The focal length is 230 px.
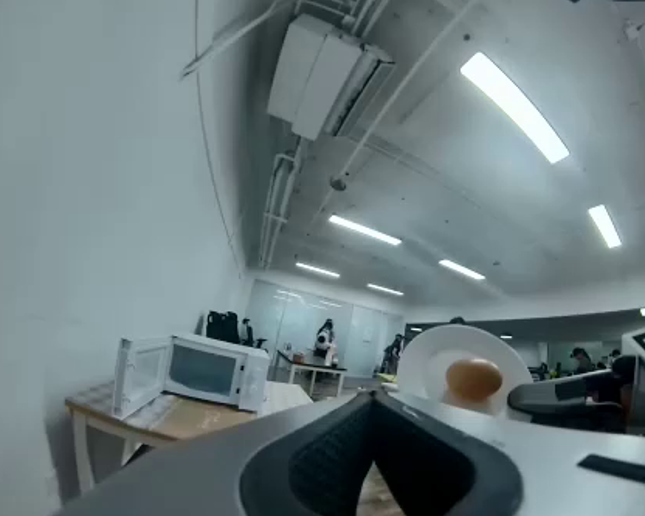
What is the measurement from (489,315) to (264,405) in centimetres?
583.9

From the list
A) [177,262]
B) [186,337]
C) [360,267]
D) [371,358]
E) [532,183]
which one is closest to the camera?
[186,337]

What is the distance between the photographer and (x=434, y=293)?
5931mm

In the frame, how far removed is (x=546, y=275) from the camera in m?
3.98

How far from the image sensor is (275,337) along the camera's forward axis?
18.998ft

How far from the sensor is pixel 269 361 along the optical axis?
0.97 m

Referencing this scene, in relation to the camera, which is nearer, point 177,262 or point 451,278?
point 177,262

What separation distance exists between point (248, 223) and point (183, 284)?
265.9 cm

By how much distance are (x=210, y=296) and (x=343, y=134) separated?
247.8cm

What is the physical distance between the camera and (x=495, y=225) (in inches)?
132.28

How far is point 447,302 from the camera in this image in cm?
558.8

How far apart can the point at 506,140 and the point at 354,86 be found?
69.71 inches

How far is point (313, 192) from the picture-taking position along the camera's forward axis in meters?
4.41

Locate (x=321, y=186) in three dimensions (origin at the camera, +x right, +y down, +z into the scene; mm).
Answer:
(-33, -1278, 4180)

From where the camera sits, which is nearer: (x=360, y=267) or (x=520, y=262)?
(x=520, y=262)

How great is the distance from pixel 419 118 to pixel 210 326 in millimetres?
3335

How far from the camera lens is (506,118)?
69.19 inches

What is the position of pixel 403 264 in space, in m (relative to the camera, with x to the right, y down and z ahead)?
(2.225, 0.148, 6.167)

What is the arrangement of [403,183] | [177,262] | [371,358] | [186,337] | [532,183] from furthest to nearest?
[371,358] > [403,183] > [532,183] > [177,262] > [186,337]

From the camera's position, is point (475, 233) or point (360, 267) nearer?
point (475, 233)

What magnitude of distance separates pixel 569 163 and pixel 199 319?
476.5 centimetres

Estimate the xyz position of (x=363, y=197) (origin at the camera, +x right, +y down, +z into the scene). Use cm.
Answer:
(70.0, -107.7, 405.2)

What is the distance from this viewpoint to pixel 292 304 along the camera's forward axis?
20.048ft
